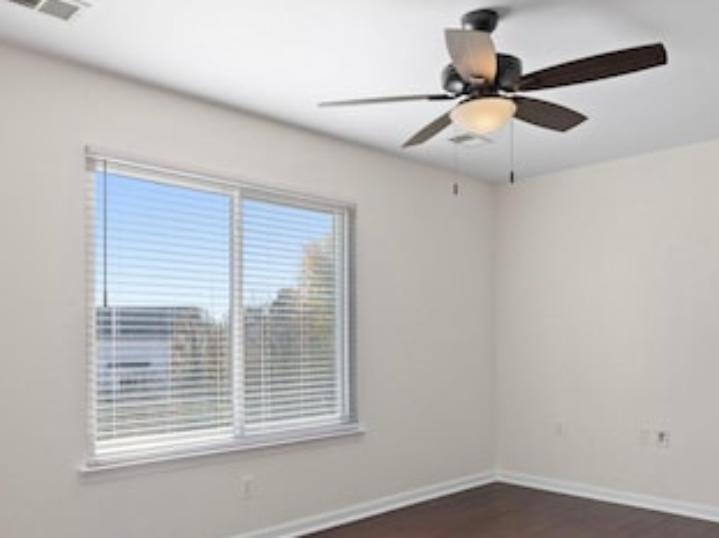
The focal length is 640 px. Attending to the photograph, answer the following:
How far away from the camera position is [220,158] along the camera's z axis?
3.79 meters

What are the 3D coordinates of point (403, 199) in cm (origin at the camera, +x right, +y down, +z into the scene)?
(32, -49, 495)

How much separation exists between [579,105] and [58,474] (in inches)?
136

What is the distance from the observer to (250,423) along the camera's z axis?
12.5 feet

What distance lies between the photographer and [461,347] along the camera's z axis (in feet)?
17.4

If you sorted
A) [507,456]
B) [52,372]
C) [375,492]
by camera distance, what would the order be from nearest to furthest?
[52,372] < [375,492] < [507,456]

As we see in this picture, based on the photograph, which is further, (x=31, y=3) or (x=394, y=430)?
(x=394, y=430)

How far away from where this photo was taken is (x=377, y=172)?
4783 mm

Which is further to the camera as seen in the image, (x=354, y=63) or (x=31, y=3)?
(x=354, y=63)

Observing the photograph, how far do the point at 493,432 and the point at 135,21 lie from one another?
4.26m

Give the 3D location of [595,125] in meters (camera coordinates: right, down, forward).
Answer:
(1.48, -0.87, 4.26)

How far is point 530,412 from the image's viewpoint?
538cm

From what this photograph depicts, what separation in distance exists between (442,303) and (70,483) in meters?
3.13

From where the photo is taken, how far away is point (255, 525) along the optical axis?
12.0 ft

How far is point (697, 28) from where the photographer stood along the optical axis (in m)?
2.99

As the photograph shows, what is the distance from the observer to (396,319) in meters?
4.75

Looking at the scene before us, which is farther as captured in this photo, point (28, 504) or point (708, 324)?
point (708, 324)

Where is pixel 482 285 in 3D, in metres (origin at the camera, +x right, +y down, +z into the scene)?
(1.05, 0.17, 5.59)

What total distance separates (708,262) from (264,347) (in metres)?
3.11

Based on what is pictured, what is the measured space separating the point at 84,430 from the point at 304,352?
156 cm

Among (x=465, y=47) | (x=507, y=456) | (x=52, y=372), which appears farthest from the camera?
(x=507, y=456)

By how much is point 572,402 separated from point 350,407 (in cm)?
194

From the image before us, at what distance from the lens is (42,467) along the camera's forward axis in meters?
2.86
